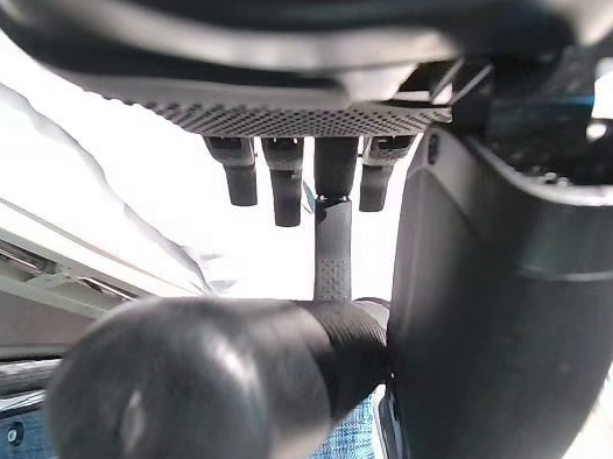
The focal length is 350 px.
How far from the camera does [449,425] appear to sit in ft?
0.229

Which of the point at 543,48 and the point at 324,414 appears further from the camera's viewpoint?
the point at 324,414

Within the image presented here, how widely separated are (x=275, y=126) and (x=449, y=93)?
0.040m

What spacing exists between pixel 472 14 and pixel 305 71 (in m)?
0.024

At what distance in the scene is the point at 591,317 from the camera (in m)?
0.055

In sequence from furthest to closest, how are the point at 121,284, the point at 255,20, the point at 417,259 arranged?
1. the point at 121,284
2. the point at 417,259
3. the point at 255,20

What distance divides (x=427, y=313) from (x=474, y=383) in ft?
0.049

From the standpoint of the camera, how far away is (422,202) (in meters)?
0.068

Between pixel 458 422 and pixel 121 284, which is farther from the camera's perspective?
pixel 121 284

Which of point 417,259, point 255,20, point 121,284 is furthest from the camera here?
point 121,284

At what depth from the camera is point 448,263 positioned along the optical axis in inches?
2.44

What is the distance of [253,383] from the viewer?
0.060 meters

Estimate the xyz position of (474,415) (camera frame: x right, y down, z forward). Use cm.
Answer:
(3.2, 3.6, 6.6)

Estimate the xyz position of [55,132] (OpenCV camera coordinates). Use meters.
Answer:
(-0.221, -0.085, 0.317)

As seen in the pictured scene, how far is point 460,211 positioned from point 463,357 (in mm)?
27

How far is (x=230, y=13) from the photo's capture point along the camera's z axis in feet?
0.159

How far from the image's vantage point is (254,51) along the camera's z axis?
0.052 metres

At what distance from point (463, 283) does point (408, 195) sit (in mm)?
23

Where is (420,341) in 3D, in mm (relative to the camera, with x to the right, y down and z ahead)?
(23, 23, 71)

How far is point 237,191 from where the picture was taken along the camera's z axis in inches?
6.36

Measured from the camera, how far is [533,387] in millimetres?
60

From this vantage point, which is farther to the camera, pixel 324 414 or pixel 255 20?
pixel 324 414

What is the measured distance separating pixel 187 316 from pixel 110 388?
0.015 metres
